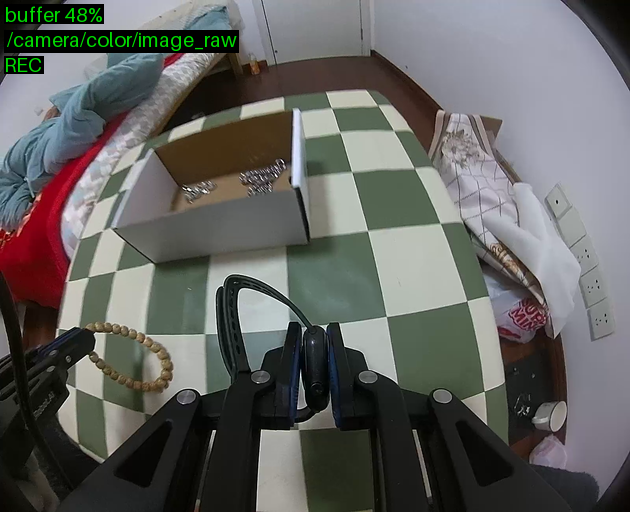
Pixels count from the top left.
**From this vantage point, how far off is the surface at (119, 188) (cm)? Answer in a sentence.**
Measured from the camera, the surface at (119, 188) is 31.4 cm away.

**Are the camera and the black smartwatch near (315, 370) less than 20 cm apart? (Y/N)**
Y

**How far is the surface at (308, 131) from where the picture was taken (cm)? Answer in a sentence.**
The picture puts the surface at (308, 131) at a depth of 29.7 cm.

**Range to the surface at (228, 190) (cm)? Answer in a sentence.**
Measured from the camera, the surface at (228, 190) is 25.9 cm away.

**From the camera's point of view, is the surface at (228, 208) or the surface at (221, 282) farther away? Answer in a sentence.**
Between the surface at (221, 282) and the surface at (228, 208), the greater distance from the camera belongs to the surface at (221, 282).

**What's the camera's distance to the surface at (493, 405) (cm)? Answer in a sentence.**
In this image, the depth of the surface at (493, 405) is roughly 13.6 cm.

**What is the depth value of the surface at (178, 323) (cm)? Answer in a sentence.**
From the look of it, the surface at (178, 323) is 19.7 cm from the camera.

